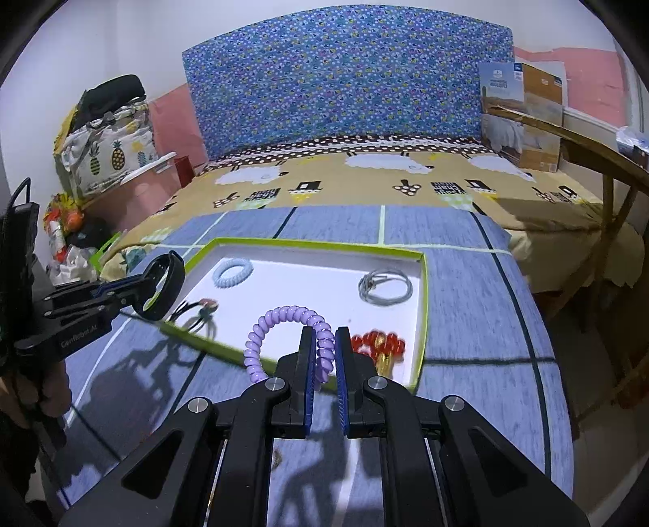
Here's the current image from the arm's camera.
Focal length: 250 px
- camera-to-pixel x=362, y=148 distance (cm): 108.0
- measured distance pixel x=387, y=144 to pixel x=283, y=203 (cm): 76.9
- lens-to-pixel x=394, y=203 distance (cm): 57.2
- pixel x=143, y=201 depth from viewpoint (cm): 86.9
